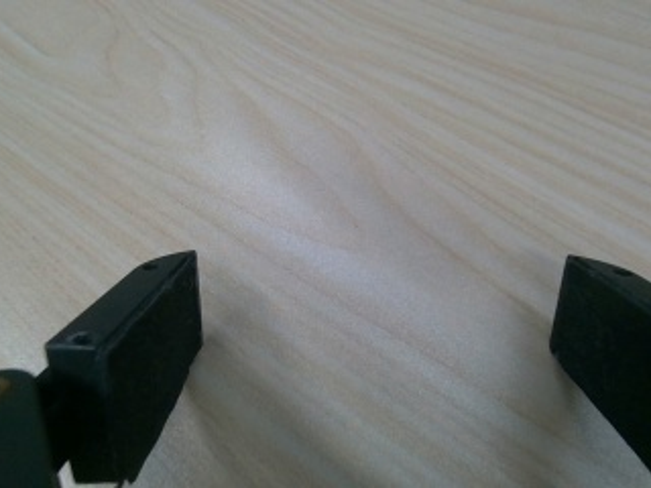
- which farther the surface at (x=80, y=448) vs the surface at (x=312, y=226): the surface at (x=312, y=226)
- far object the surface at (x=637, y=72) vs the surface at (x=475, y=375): the surface at (x=637, y=72)
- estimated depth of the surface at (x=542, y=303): 10.7 cm
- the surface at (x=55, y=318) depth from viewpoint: 10.7 cm
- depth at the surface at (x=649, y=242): 11.5 cm
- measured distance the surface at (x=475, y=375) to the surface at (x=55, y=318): 10.0 cm
